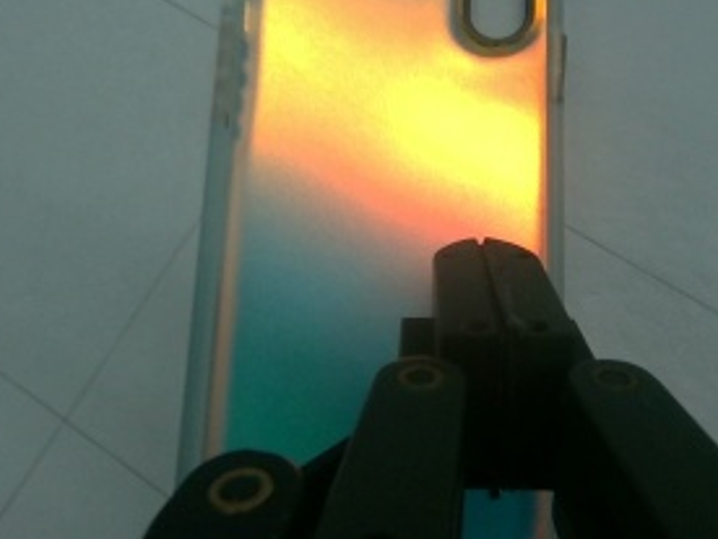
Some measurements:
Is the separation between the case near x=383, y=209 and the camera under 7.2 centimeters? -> No
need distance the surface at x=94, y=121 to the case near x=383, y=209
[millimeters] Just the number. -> 73
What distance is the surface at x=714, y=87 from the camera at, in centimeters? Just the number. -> 11.3
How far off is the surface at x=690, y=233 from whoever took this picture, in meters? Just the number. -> 0.111
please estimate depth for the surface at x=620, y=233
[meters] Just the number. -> 0.114
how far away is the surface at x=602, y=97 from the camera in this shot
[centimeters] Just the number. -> 11.8
